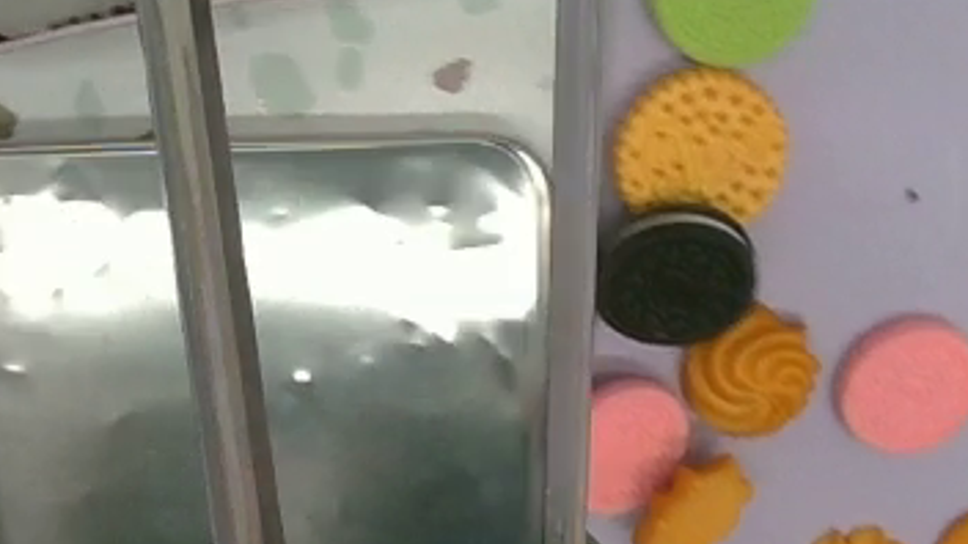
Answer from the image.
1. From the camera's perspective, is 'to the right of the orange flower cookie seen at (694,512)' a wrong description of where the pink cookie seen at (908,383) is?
no
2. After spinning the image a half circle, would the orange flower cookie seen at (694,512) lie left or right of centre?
left
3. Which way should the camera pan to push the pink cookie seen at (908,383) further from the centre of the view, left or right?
left
